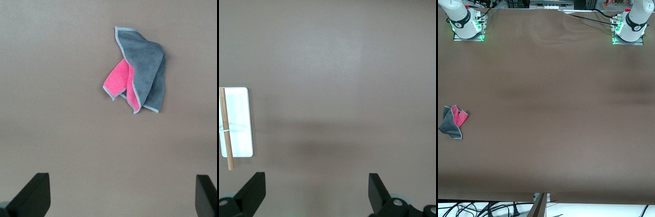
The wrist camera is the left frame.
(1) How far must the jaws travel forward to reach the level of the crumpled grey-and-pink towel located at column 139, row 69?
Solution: 38.0 centimetres
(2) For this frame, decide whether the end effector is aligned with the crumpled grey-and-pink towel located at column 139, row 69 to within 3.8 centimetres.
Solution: no
